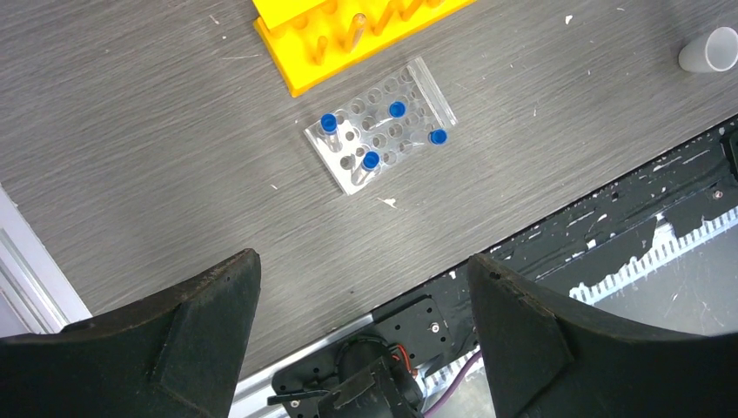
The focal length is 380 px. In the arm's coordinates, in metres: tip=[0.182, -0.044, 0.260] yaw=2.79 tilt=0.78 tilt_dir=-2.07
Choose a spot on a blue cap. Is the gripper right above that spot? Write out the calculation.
Blue cap: pixel (398, 106)
Spot straight below the gripper: (331, 203)
Error right in the image ≈ 0.051 m
Error up in the image ≈ 0.087 m
Image right, in the arm's axes = (cos(yaw), sin(yaw)) = (cos(2.79), sin(2.79)) = (-0.939, 0.344)
Image up, in the arm's axes = (-sin(yaw), cos(yaw)) = (-0.344, -0.939)
Move = error right · image right + error up · image up = 0.051 · (-0.939, 0.344) + 0.087 · (-0.344, -0.939) = (-0.078, -0.064) m
New position = tip + move = (0.182, -0.044) + (-0.078, -0.064) = (0.104, -0.108) m
Length of the move = √((-0.078)² + (-0.064)²) = 0.101 m
Lined up (within 0.02 m)? 0.101 ≥ 0.02, so no
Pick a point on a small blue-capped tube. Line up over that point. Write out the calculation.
Small blue-capped tube: pixel (437, 137)
Spot straight below the gripper: (331, 203)
Error right in the image ≈ 0.085 m
Error up in the image ≈ 0.063 m
Image right, in the arm's axes = (cos(yaw), sin(yaw)) = (cos(2.79), sin(2.79)) = (-0.939, 0.344)
Image up, in the arm's axes = (-sin(yaw), cos(yaw)) = (-0.344, -0.939)
Move = error right · image right + error up · image up = 0.085 · (-0.939, 0.344) + 0.063 · (-0.344, -0.939) = (-0.101, -0.030) m
New position = tip + move = (0.182, -0.044) + (-0.101, -0.030) = (0.081, -0.074) m
Length of the move = √((-0.101)² + (-0.030)²) = 0.105 m
Lined up to begin with (within 0.02 m)? 0.105 ≥ 0.02, so no
